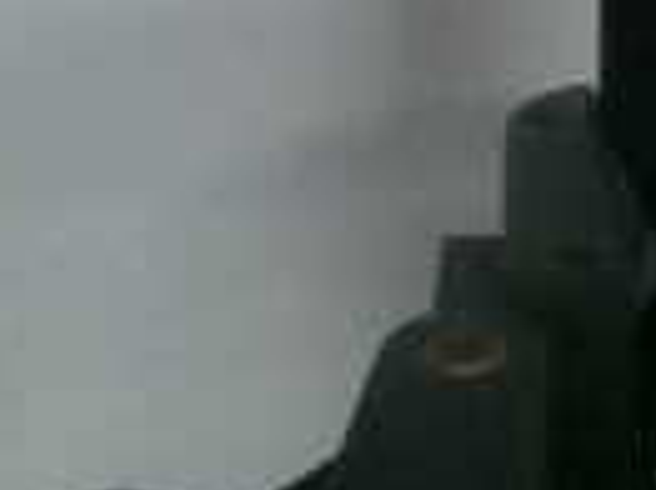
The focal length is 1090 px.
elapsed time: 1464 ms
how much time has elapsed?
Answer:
1464 ms have elapsed.
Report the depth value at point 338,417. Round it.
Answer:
It's 8 inches away.
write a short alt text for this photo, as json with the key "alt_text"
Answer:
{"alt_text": "blurry close-up of dark gripper parts in front of a plain grey surface"}
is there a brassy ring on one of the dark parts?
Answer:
yes, there's a brassy ring on one of the dark parts.
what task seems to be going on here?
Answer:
no clear task can be made out, as only dark gripper parts and a plain grey surface are in view.
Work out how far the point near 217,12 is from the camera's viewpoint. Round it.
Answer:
It's about 7 inches away.
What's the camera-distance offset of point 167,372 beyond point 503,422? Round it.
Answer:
It's 6 inches deeper.
